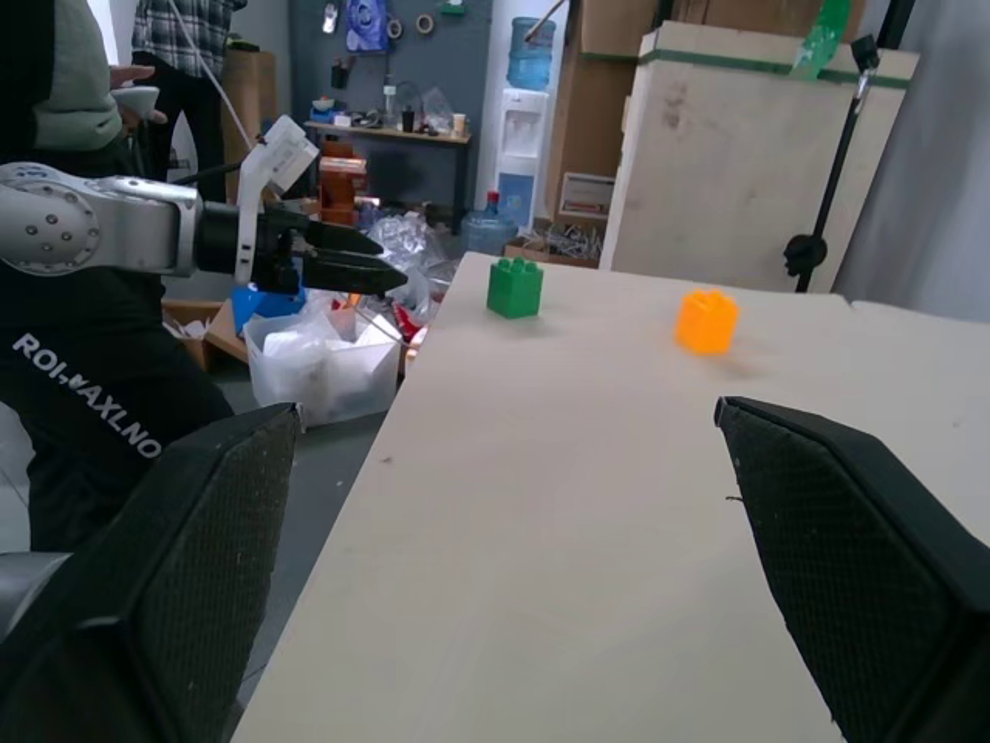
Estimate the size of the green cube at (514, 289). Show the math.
Real size ~ 5.2 cm
Opposite edges: (512, 318), (518, 258)
Size in pixels = sqrt((518 - 512)**2 + (318 - 258)**2) = 60 px
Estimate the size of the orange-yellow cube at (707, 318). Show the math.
Real size ~ 5.4 cm
Opposite edges: (699, 353), (715, 290)
Size in pixels = sqrt((715 - 699)**2 + (353 - 290)**2) = 65 px
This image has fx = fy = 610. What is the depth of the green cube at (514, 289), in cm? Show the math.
Depth = focal length * real size / size in pixels = 610 * 5.2 / 60 = 52.9 cm
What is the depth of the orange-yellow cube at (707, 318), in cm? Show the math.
Depth = focal length * real size / size in pixels = 610 * 5.4 / 65 = 50.7 cm
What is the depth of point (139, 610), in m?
0.055
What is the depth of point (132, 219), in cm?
36.6
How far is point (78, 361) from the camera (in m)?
0.600
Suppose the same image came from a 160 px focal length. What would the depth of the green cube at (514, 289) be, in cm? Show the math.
Depth = focal length * real size / size in pixels = 160 * 5.2 / 60 = 13.9 cm
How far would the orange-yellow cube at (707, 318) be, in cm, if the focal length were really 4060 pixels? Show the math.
Depth = focal length * real size / size in pixels = 4060 * 5.4 / 65 = 337.3 cm
